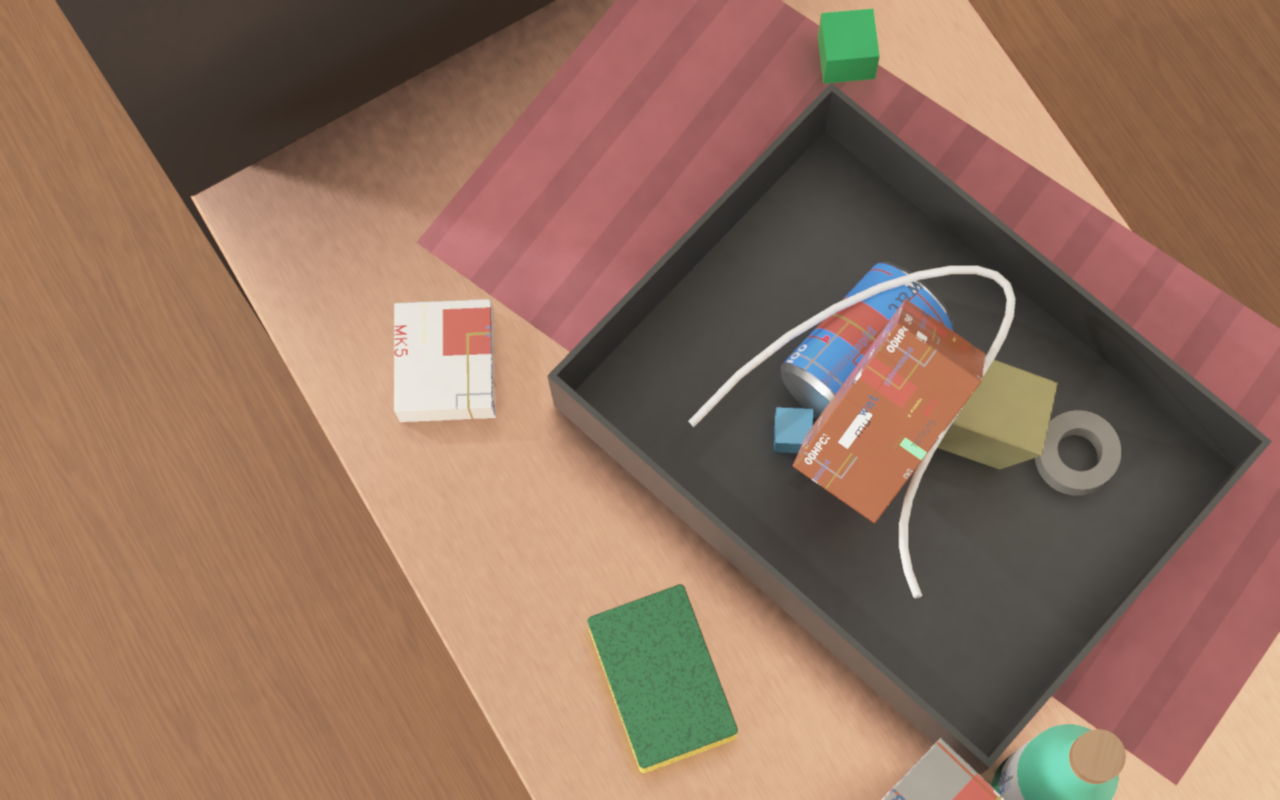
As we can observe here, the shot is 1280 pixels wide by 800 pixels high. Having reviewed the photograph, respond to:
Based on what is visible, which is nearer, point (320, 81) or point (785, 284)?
point (785, 284)

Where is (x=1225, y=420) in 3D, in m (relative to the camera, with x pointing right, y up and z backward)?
(0.406, -0.014, -1.411)

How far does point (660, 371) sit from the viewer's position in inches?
58.72

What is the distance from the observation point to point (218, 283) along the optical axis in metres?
2.216

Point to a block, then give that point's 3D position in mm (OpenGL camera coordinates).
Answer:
(791, 428), at (108, -20, -1450)

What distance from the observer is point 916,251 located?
1.513 metres

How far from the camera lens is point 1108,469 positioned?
1444mm

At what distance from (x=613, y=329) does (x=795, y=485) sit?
0.566 ft

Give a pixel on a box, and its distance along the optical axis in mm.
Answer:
(444, 360), 1471 mm

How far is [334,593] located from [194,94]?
71.5cm

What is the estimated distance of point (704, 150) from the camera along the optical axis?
1543 mm

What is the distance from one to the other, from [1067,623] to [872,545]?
147 mm

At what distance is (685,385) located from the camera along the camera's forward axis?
1.488m

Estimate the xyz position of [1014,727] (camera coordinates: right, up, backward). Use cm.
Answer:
(24.8, -21.7, -135.0)

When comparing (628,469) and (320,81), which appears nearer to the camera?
(628,469)

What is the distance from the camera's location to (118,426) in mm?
2173

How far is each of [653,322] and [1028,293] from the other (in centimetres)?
27.6

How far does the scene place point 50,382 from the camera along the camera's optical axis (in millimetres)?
2188
